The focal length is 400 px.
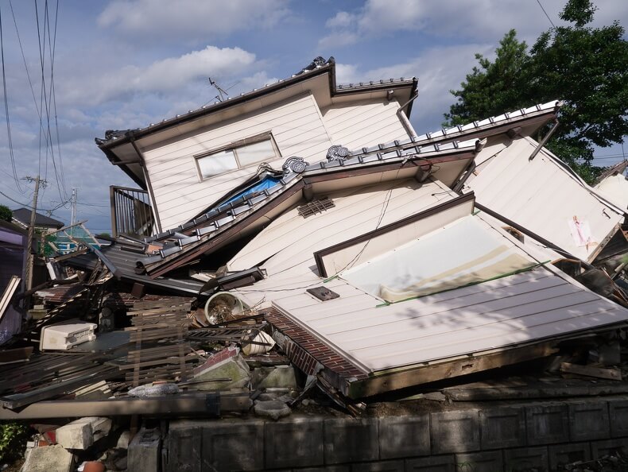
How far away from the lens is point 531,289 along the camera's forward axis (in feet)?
19.7

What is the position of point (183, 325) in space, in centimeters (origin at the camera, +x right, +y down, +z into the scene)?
(-231, 158, 709)

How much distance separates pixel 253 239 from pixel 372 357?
5761 mm

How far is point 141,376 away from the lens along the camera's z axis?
5.59 m

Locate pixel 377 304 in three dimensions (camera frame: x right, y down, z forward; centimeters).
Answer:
(101, 110, 640)

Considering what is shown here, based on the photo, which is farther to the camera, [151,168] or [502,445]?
[151,168]

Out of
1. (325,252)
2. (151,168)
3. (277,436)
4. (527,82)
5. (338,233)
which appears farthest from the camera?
(527,82)

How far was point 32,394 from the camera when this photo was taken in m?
4.84

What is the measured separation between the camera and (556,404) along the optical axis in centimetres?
484

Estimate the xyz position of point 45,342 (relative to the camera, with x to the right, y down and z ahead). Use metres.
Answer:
(-4.99, 1.99, 7.45)

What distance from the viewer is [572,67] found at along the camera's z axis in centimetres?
1839

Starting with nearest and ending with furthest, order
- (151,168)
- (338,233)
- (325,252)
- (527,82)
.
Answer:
(325,252) → (338,233) → (151,168) → (527,82)

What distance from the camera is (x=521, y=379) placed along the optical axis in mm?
5309

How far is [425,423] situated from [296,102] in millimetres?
11012

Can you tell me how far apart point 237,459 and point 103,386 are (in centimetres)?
237

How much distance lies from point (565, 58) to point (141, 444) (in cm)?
2255

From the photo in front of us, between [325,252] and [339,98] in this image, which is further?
[339,98]

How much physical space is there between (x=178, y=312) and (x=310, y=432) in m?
4.02

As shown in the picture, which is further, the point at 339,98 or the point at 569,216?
the point at 339,98

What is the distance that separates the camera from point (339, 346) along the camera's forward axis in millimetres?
5020

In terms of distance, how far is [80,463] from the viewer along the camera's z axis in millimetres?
4781

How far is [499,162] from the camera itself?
11.8 m

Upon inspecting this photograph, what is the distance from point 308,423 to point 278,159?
32.0 ft
